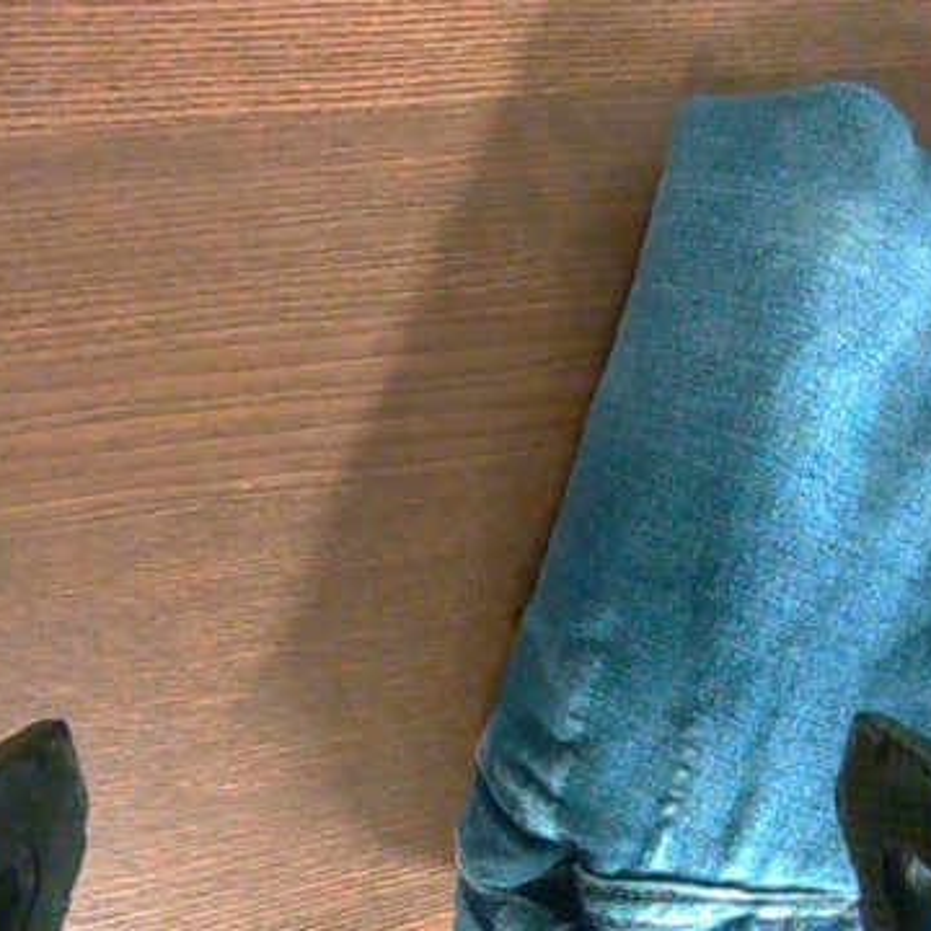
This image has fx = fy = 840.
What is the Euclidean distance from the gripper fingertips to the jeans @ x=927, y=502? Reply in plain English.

Distance is 15.9cm.

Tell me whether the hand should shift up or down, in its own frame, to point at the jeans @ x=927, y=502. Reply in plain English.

It's down in the gripper's frame.

